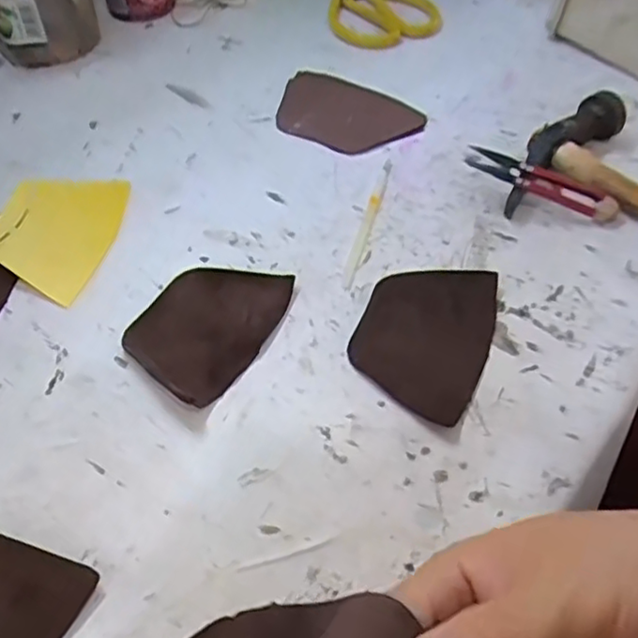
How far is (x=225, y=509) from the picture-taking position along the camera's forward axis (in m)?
0.31

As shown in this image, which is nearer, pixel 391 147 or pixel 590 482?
pixel 590 482

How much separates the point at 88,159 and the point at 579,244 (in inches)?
13.84

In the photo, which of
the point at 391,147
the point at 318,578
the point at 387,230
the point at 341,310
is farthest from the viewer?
the point at 391,147

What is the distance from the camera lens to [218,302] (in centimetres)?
38.6

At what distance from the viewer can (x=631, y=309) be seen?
1.246 feet

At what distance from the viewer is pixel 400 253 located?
41.4 cm

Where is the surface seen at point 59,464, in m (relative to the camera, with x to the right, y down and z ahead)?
(-0.129, 0.072, 0.323)

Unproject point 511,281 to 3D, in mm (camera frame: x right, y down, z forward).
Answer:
(118, -23, 397)

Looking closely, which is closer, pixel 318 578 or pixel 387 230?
pixel 318 578

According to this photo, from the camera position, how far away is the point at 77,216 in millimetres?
434

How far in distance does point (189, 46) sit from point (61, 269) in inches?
11.49

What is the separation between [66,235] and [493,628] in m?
0.35

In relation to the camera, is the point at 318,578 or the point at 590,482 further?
the point at 590,482

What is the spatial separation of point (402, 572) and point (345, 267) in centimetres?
18.8

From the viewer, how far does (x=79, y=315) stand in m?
0.38

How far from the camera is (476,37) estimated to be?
1.905ft

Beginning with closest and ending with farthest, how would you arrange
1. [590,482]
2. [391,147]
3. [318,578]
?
[318,578] → [590,482] → [391,147]

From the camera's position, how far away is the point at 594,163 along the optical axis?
0.44m

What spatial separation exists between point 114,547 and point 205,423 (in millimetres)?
73

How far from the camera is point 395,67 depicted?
55.5cm

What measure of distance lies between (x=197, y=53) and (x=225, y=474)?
16.22 inches

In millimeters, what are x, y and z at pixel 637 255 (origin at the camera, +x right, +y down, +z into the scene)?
(200, -40, 409)
